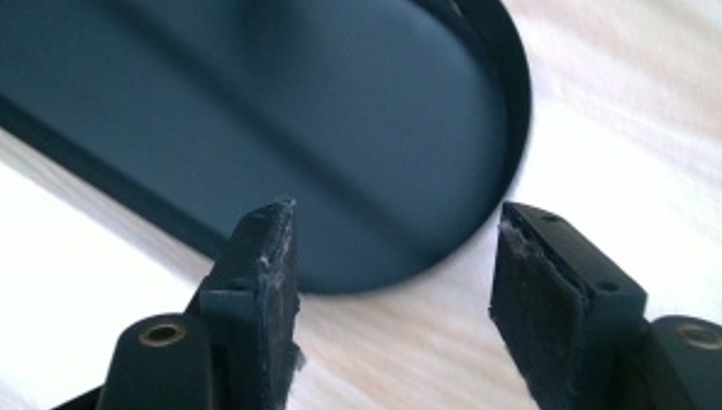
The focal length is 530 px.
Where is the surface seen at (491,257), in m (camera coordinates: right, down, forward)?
(0.055, 0.022, 0.224)

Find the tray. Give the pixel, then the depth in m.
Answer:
[203, 81], 0.233 m

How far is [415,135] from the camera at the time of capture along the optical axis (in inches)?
9.10

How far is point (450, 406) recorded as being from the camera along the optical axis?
0.21 m

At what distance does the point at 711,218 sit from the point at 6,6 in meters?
0.33

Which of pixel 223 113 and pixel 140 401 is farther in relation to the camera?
pixel 223 113

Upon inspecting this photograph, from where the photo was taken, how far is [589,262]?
0.08m

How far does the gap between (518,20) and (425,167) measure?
82 mm

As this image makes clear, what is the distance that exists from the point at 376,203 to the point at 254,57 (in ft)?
0.28

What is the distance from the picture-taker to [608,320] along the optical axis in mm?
72

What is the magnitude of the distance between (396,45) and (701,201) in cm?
15.0

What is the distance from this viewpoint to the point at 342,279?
22.0cm

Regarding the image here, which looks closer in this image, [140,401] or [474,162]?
[140,401]

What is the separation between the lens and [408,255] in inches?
8.74

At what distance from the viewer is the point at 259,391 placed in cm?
7.5

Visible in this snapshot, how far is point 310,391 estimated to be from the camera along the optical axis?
212 mm

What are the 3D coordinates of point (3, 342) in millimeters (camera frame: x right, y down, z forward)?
(-147, 57, 212)
